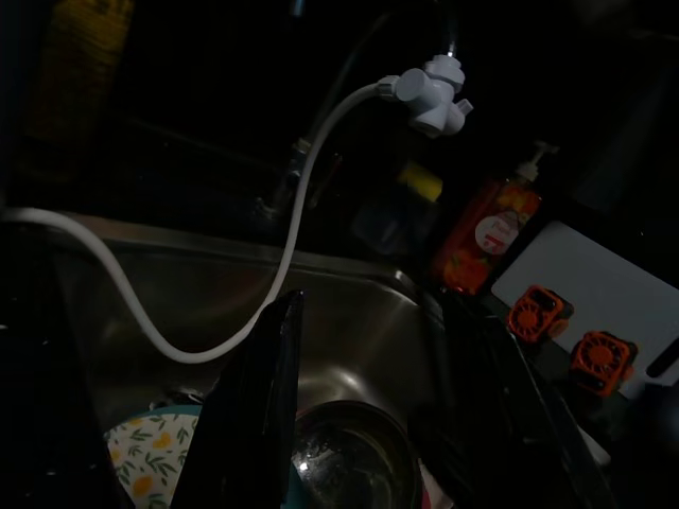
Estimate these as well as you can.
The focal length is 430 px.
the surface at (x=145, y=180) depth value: 17.5 in
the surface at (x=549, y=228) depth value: 29.9 in
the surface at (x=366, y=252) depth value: 26.4 in
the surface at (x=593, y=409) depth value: 22.5 in
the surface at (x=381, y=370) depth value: 26.8 in
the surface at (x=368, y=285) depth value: 25.5 in
